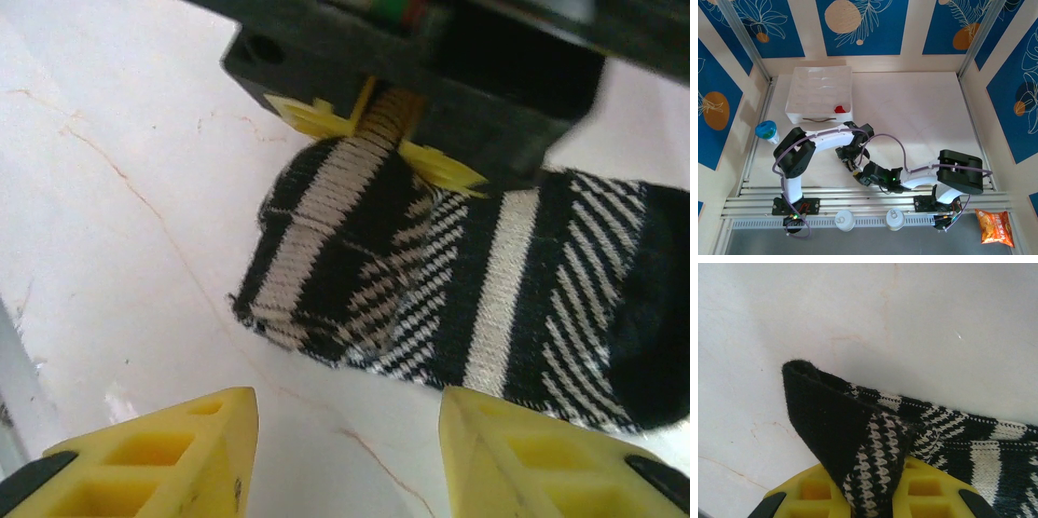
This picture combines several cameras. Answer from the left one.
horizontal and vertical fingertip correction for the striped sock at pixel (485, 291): 1.6 inches to the right; 0.3 inches up
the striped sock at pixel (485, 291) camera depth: 4.8 inches
